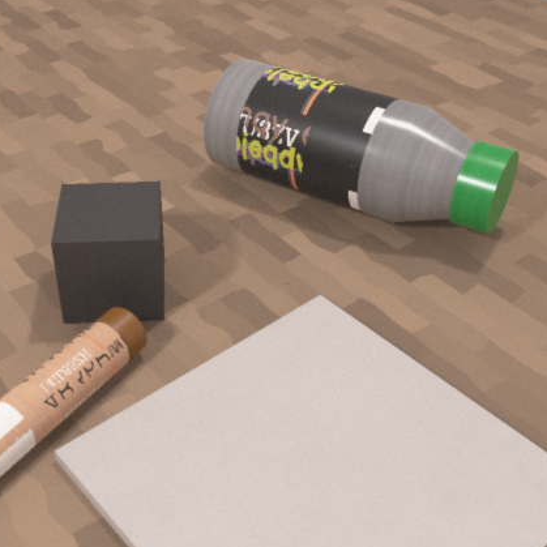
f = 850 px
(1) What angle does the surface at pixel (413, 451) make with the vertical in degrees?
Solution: 90°
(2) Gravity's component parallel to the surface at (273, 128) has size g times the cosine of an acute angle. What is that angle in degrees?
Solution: 28°
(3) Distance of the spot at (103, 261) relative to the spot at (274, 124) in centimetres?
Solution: 8.9 cm
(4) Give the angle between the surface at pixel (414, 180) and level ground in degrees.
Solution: 74°
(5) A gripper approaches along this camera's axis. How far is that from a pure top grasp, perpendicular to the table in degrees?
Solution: 51°
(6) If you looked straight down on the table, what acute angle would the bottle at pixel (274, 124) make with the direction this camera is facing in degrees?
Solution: 61°
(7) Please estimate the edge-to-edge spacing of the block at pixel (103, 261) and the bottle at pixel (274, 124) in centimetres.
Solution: 4.9 cm
